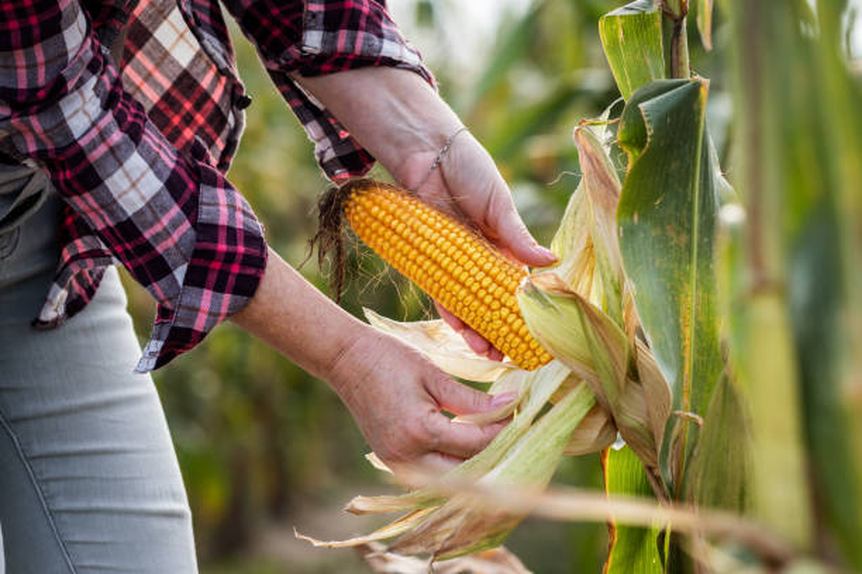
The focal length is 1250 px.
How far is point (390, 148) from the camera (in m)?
0.922
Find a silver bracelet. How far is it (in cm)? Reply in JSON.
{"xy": [440, 156], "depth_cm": 90.3}
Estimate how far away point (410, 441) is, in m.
0.773
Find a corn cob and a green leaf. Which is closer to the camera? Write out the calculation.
Corn cob: pixel (445, 265), depth ≈ 82.0 cm
Green leaf: pixel (673, 246), depth ≈ 73.2 cm
Compare the depths: 73.2 < 82.0
Answer: green leaf
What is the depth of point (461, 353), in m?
0.893
